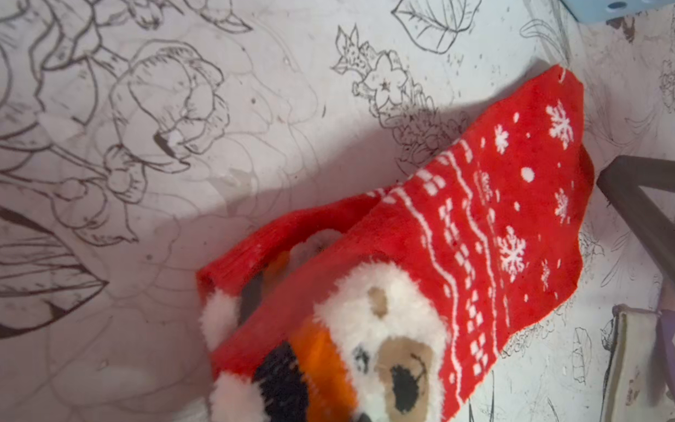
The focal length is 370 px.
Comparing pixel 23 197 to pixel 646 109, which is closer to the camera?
pixel 23 197

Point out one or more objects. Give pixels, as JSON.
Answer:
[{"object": "snowflake sock", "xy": [487, 222]}]

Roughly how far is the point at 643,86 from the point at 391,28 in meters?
0.306

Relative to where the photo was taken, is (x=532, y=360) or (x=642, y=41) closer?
(x=532, y=360)

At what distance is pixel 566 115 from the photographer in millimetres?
207

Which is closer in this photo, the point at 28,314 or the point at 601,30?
the point at 28,314

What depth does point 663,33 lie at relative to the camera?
362mm

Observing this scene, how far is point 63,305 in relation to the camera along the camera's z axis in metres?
0.081

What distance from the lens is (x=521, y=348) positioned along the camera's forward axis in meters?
0.219

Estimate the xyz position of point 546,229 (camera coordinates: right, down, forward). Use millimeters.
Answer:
(105, 9, 195)

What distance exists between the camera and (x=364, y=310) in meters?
0.089

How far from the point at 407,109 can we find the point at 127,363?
12.6 centimetres

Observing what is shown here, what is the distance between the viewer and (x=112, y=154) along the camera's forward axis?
0.087 m

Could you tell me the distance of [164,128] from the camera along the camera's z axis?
0.094 m

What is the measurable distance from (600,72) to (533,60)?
3.80 inches

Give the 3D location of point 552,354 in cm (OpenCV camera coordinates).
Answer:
(13.9, 8.8, 24.7)

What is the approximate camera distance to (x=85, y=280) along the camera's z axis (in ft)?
0.273

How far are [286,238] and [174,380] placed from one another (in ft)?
0.156
